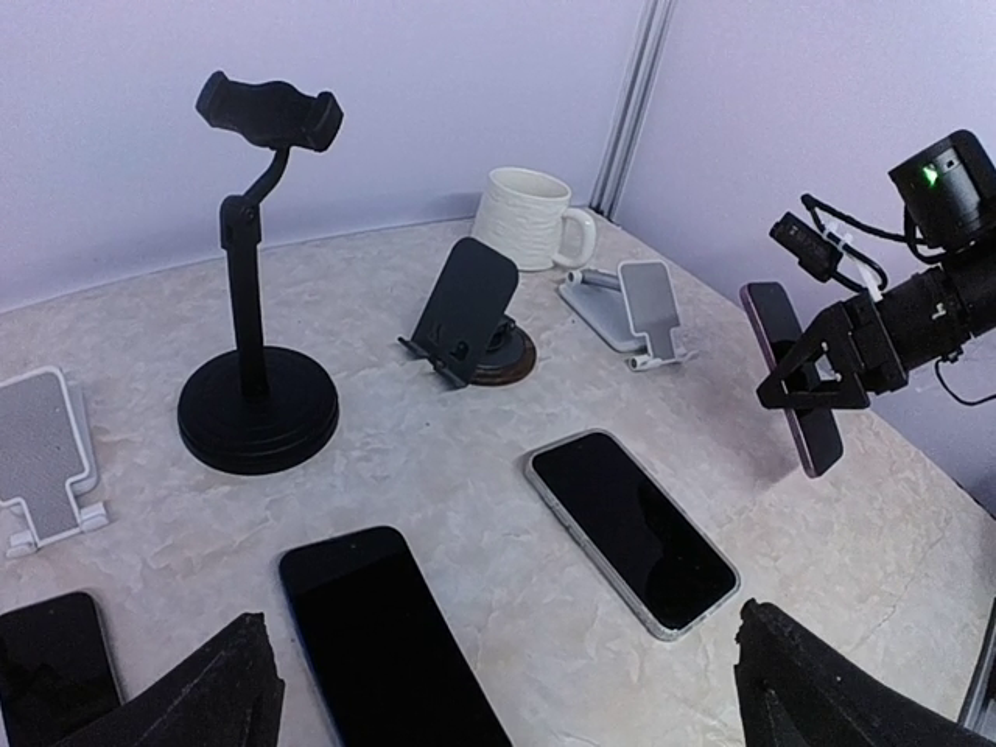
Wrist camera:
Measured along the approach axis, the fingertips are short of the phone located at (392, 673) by 82 millimeters.
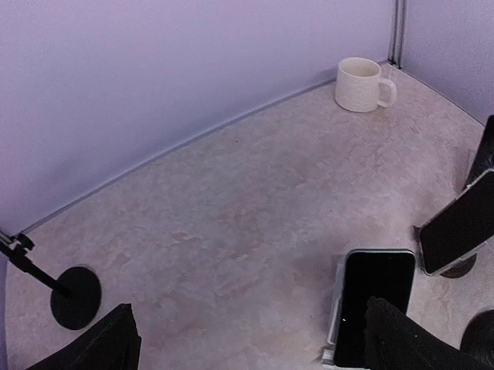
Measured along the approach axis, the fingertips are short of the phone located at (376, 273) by 106 millimeters.
